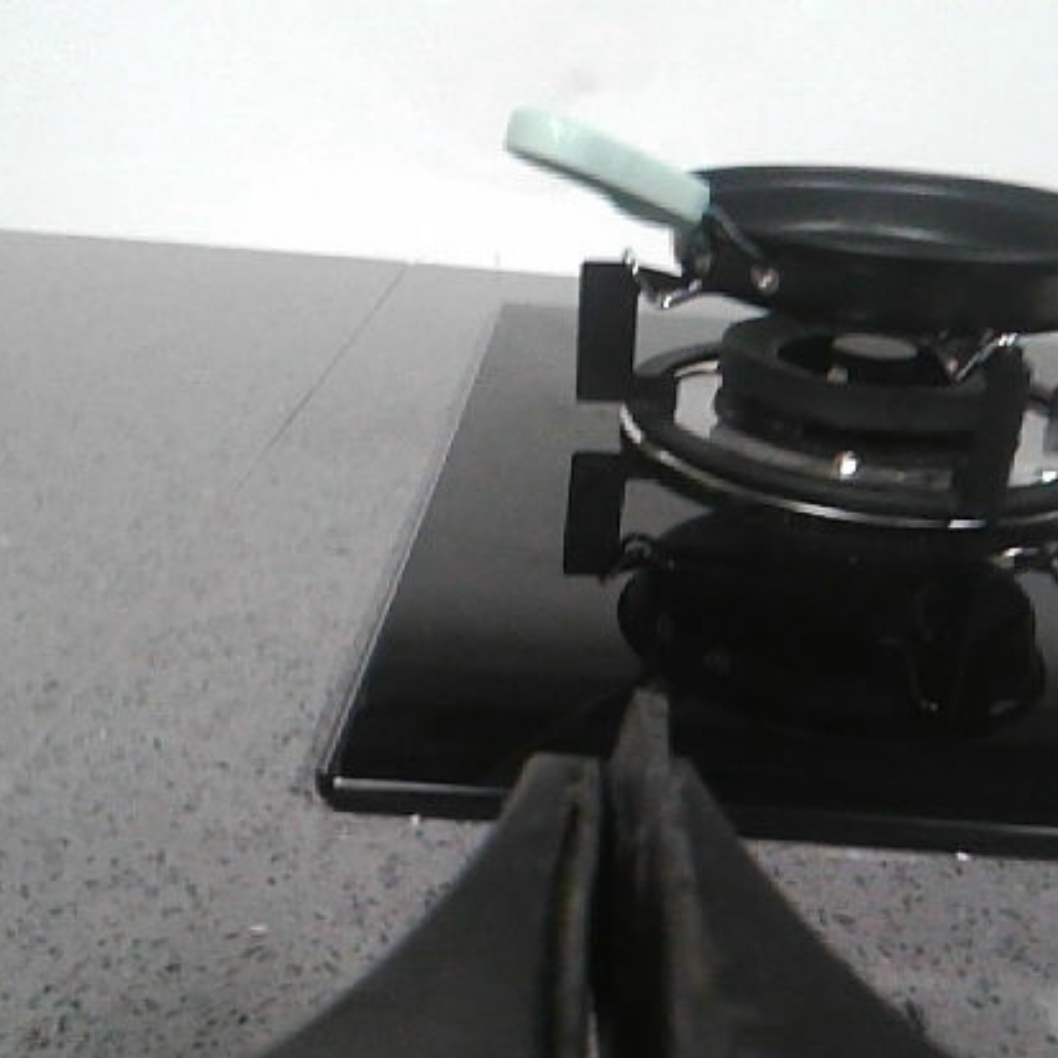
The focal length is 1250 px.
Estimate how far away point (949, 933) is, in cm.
22.5
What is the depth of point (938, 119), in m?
0.668
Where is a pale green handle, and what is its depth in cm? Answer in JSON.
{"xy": [600, 154], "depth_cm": 31.5}
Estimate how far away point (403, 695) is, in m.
0.279
